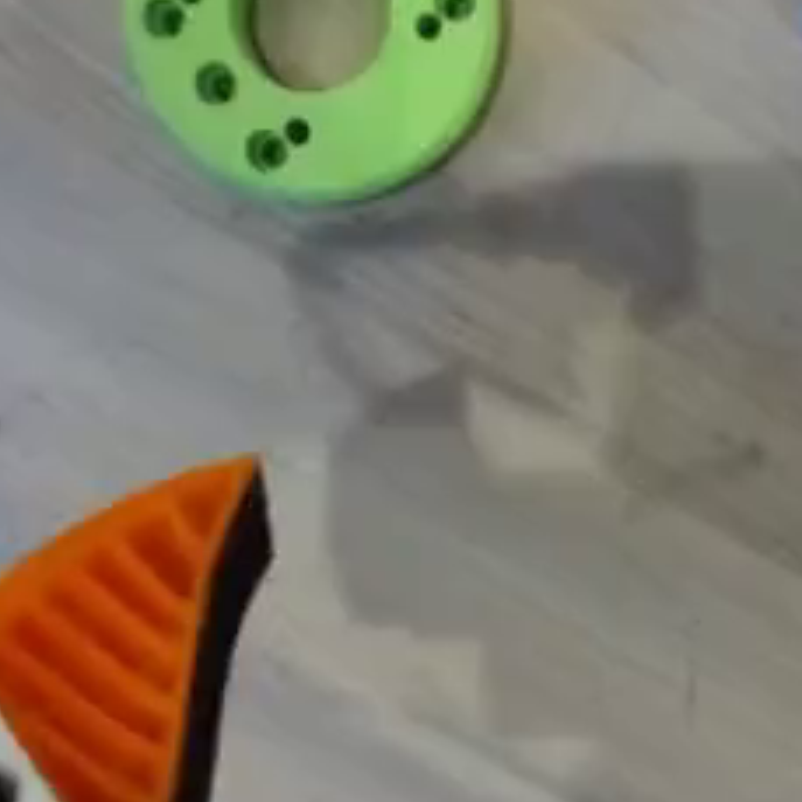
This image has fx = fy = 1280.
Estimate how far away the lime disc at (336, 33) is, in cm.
30.7
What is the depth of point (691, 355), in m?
0.342
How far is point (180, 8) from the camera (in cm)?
30.8
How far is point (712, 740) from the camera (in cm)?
36.1
